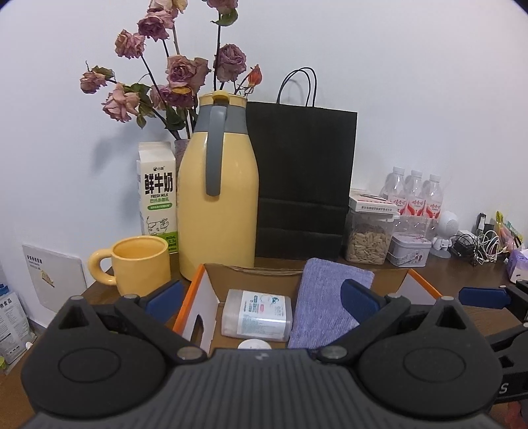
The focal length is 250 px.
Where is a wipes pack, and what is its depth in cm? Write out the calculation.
Pixel: (257, 315)
Opposite edges: (222, 311), (292, 321)
Size in the image = sqrt((292 - 222)**2 + (321 - 311)**2) = 71 px
Physical size ~ 8.3 cm
Depth = focal length * physical size / size in the image = 250 * 8.3 / 71 = 29.2 cm
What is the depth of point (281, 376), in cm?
5.0
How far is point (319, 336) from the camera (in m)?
0.244
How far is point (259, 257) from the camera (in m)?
0.533
